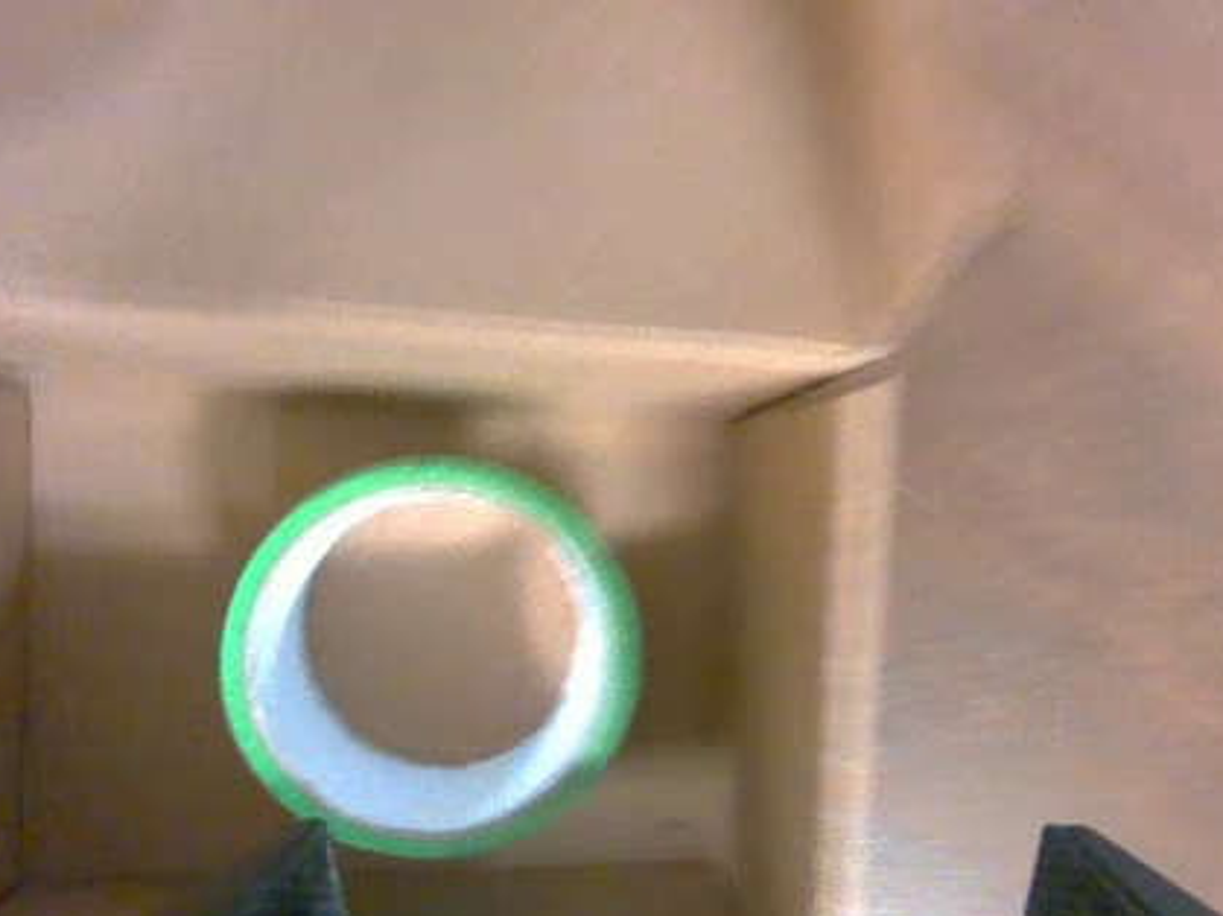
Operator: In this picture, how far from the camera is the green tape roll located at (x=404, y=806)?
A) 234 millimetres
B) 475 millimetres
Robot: A) 234 millimetres
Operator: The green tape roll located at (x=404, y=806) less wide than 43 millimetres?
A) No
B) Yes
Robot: A) No
